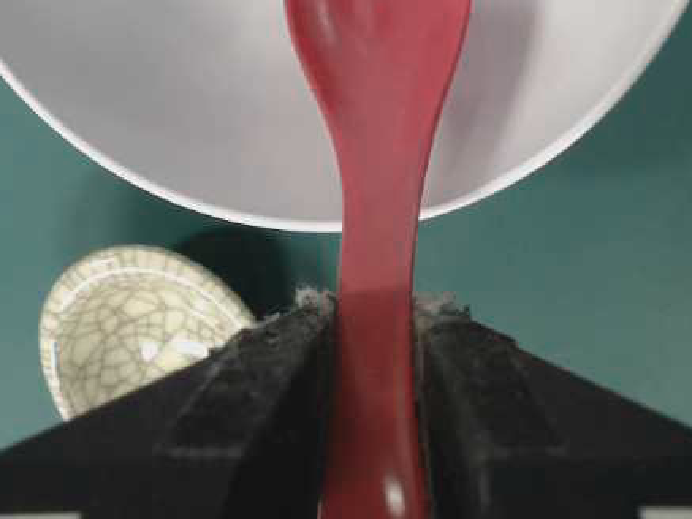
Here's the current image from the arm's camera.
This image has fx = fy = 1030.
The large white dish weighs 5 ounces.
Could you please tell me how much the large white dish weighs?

The large white dish weighs 5 ounces.

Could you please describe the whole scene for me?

A dark gripper holds a glossy red utensil by its handle, with the wider end over a large white round dish. A small cream-coloured cup with a crackled pattern sits nearby. Everything is set against a plain green surface.

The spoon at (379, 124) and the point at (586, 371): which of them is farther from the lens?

the point at (586, 371)

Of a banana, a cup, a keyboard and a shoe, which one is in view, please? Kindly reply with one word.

Cup

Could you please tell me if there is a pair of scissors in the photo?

No, there isn't.

